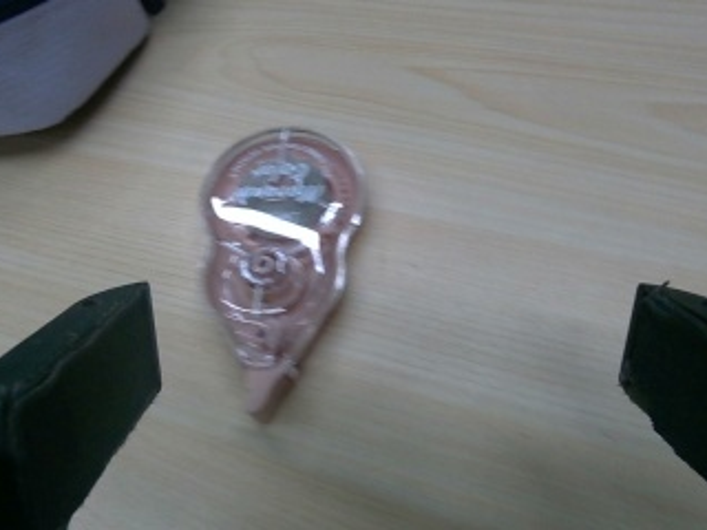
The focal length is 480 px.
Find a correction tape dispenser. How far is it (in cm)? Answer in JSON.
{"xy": [279, 259], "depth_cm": 13.6}
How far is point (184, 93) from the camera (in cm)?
19.8
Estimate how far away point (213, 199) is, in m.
0.15
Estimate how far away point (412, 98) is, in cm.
18.5
